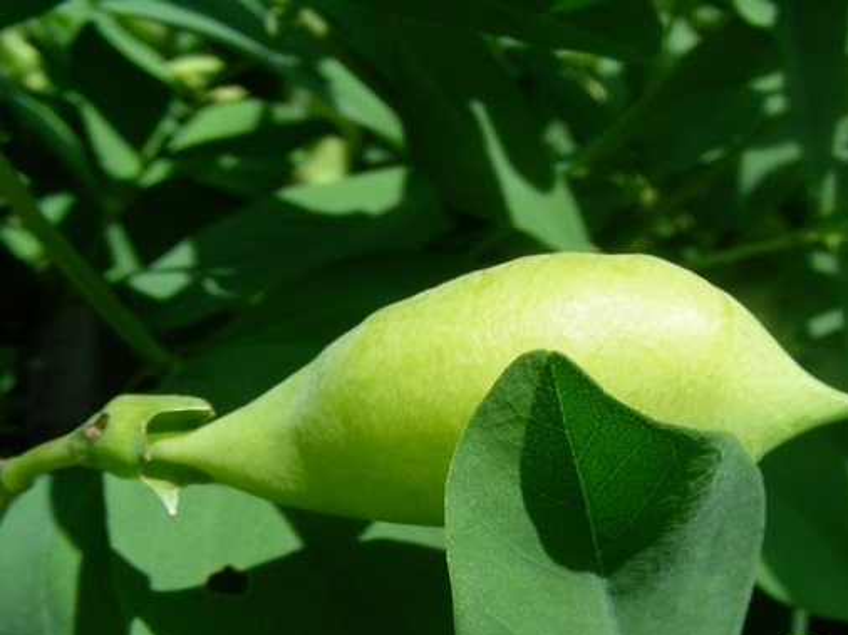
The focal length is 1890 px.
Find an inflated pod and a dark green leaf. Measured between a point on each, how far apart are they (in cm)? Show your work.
Inflated pod: pixel (470, 340), depth ≈ 10.8 cm
Dark green leaf: pixel (290, 242), depth ≈ 15.9 cm
Offset across the image ≈ 1.8 cm
Depth offset = 15.9 − 10.8 = 5.1 cm
Straight-line distance = √(offset across the image² + depth offset²) = √(1.8² + 5.1²) = 5.4 cm
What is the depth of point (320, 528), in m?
0.129
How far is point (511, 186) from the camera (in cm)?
14.7
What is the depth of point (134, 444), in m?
0.116
